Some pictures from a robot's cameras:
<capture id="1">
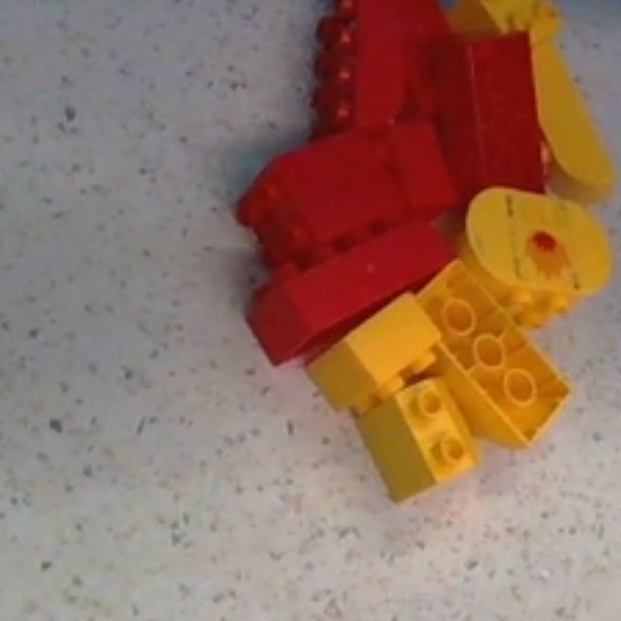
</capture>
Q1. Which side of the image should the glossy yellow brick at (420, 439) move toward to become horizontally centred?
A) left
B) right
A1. A

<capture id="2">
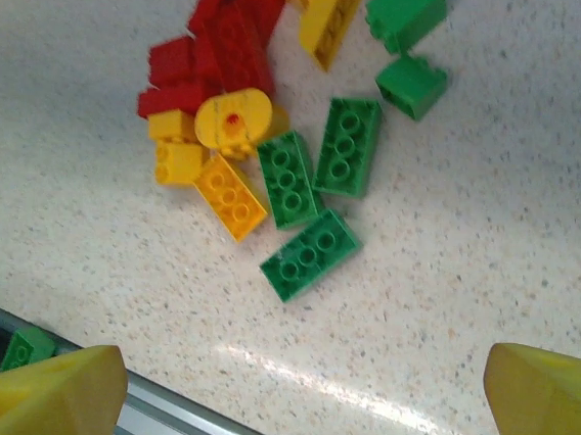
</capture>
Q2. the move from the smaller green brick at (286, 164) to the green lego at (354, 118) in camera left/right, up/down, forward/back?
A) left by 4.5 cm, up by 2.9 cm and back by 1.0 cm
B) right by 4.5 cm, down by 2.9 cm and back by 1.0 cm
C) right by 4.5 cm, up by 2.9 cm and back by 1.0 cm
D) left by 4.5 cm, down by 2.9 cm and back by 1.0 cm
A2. C

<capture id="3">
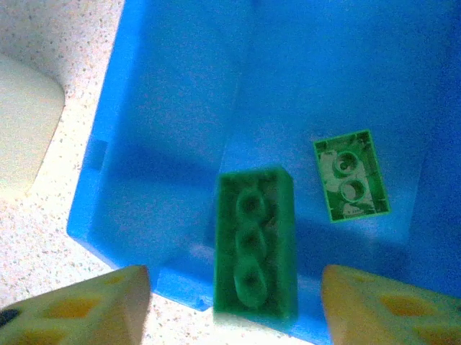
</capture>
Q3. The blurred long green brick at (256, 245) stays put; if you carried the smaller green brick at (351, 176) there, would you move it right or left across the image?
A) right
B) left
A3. B

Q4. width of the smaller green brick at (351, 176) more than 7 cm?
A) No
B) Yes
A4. A

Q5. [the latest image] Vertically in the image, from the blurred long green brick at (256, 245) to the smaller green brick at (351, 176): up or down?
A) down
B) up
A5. B

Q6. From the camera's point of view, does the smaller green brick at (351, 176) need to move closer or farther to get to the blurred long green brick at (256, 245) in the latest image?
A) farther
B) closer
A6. B

